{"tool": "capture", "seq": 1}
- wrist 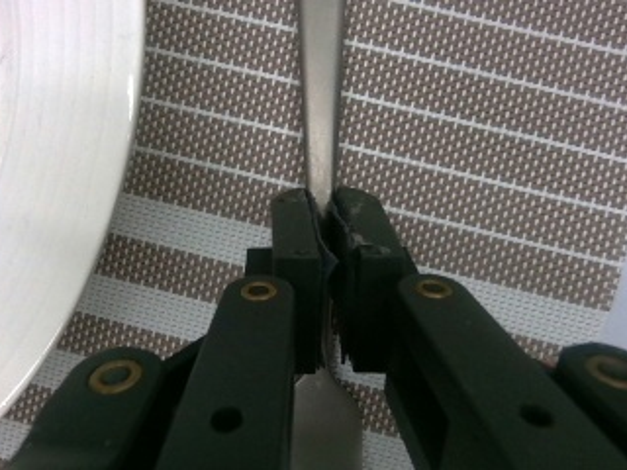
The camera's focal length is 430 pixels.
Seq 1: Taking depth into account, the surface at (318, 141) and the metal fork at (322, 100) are 11 mm apart.
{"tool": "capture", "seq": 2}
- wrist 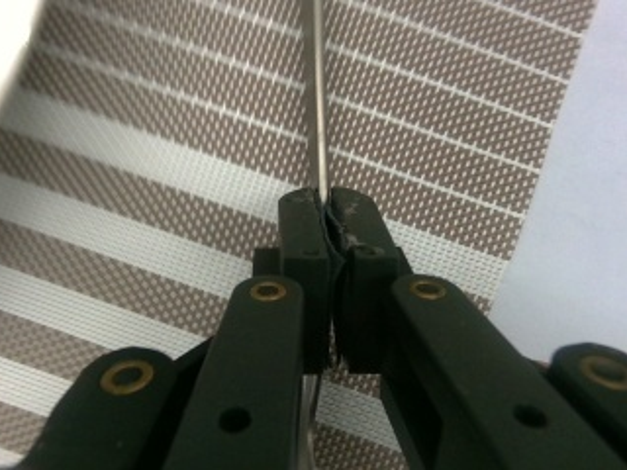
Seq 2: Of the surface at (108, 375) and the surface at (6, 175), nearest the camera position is the surface at (108, 375).
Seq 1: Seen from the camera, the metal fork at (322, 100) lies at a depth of 107 mm.
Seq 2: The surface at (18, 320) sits 107 mm from the camera.
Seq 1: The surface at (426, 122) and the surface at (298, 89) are 34 mm apart.
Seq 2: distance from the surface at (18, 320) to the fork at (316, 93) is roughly 98 mm
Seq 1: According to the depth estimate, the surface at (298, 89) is 109 mm from the camera.
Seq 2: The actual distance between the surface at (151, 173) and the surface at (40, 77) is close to 39 mm.
